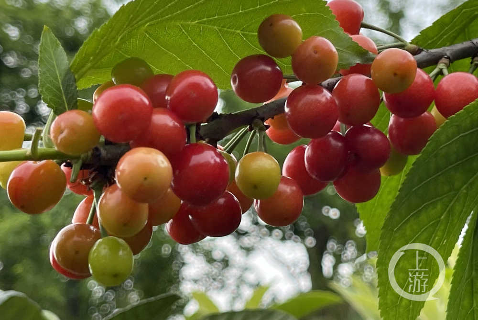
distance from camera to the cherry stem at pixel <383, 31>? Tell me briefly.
About 22.2 cm from the camera.
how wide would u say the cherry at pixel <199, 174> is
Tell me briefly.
Around 1.4 cm, I'd say.
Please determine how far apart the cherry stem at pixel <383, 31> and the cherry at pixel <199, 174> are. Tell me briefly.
Looks like 8.9 cm.
